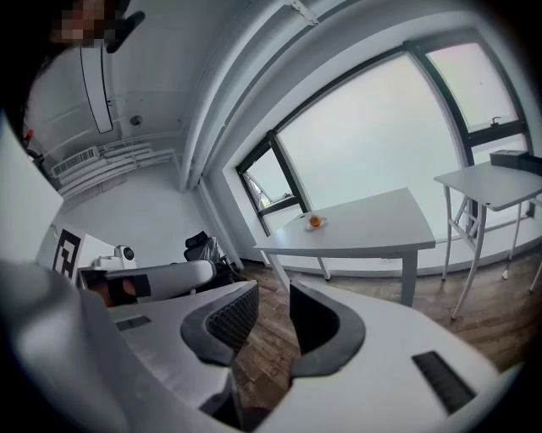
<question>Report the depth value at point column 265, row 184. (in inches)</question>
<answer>79.0 inches.</answer>
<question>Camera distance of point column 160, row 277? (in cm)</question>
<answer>7.8 centimeters.</answer>
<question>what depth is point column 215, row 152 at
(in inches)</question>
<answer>67.5 inches.</answer>
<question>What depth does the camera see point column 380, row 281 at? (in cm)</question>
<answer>83.9 centimeters.</answer>
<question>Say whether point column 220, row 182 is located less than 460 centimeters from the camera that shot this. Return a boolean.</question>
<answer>True</answer>
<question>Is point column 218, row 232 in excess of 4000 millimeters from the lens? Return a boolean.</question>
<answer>False</answer>
